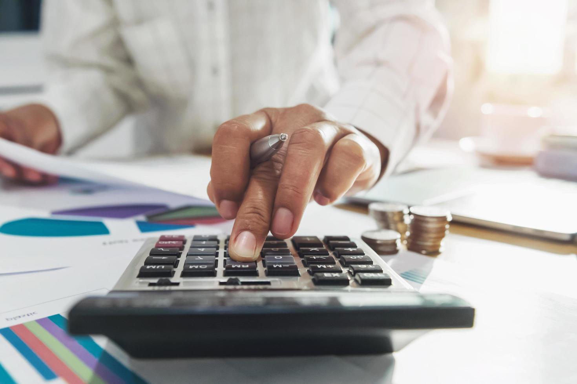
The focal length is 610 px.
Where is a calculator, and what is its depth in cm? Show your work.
Location: (262, 301)
Opposite edges: (80, 301), (472, 310)
Size in the image = sqrt((472 - 80)^2 + (310 - 301)^2) = 392 px
Actual size ≈ 14.5 cm
Distance = focal length * actual size / size in the image = 610 * 14.5 / 392 = 22.6 cm
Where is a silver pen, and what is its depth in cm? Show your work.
Location: (266, 148)
Opposite edges: (250, 160), (285, 133)
Size in the image = sqrt((285 - 250)^2 + (160 - 133)^2) = 44 px
Actual size ≈ 2.3 cm
Distance = focal length * actual size / size in the image = 610 * 2.3 / 44 = 31.9 cm
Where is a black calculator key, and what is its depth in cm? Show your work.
Location: (373, 278)
Opposite edges: (355, 277), (391, 281)
Size in the image = sqrt((391 - 355)^2 + (281 - 277)^2) = 36 px
Actual size ≈ 1.5 cm
Distance = focal length * actual size / size in the image = 610 * 1.5 / 36 = 25.4 cm
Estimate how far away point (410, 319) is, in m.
0.22
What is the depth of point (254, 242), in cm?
27.9
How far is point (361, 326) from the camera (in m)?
0.22
